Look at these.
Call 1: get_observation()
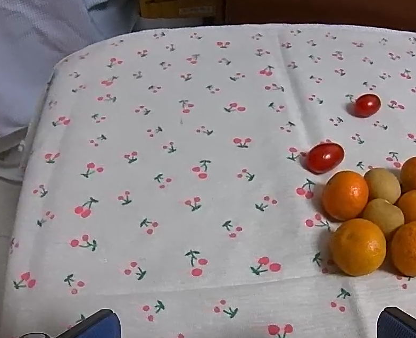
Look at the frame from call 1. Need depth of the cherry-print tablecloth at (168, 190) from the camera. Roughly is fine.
roughly 0.28 m
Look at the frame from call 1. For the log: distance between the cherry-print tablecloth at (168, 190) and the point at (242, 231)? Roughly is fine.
roughly 0.06 m
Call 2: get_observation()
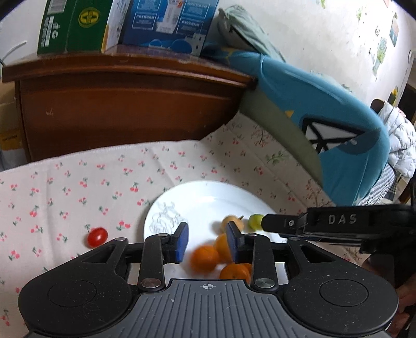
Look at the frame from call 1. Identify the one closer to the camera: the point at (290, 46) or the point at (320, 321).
the point at (320, 321)
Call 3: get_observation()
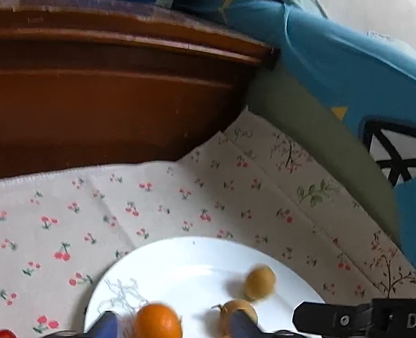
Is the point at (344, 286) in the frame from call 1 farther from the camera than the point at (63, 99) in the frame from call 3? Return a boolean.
false
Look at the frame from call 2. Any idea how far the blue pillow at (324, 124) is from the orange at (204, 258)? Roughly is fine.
roughly 0.26 m
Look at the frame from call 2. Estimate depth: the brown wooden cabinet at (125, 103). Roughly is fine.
roughly 0.30 m
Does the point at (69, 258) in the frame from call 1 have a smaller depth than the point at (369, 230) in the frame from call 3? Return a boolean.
true
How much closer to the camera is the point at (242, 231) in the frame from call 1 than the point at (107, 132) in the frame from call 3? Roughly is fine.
0.11 m
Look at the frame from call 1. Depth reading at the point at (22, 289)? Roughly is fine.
roughly 0.23 m
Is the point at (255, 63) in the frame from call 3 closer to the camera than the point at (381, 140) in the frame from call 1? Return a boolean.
false
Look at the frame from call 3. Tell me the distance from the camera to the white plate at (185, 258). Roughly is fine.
roughly 0.28 m
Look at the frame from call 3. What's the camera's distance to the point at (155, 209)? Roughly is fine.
roughly 0.34 m
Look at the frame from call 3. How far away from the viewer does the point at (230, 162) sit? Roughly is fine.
roughly 0.40 m
